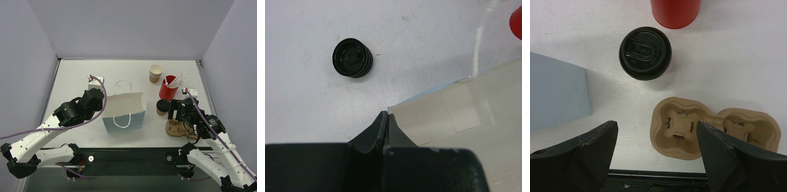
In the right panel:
[request] Please tell me the depth of the spot at pixel column 711, row 48 as seen from the camera.
[a] 346 millimeters
[b] 1405 millimeters
[c] 697 millimeters
[reply] a
[request] Tell which is farther away: the coffee seen at column 644, row 52 or the spot at pixel column 706, row 73.
[a] the spot at pixel column 706, row 73
[b] the coffee seen at column 644, row 52
[reply] a
[request] Would you say the spot at pixel column 662, row 90 lies more than 100 millimeters from where the camera is?
[a] Yes
[b] No
[reply] a
[request] Camera distance of the spot at pixel column 585, row 110?
[a] 503 millimeters
[b] 347 millimeters
[reply] b
[request] What's the depth to the spot at pixel column 571, row 5?
[a] 181 millimeters
[b] 376 millimeters
[c] 87 millimeters
[reply] b
[request] Camera distance of the spot at pixel column 705, row 156?
[a] 69 millimeters
[b] 40 millimeters
[c] 119 millimeters
[reply] c
[request] Estimate how far from the lens the spot at pixel column 644, row 27 is.
[a] 261 millimeters
[b] 154 millimeters
[reply] a
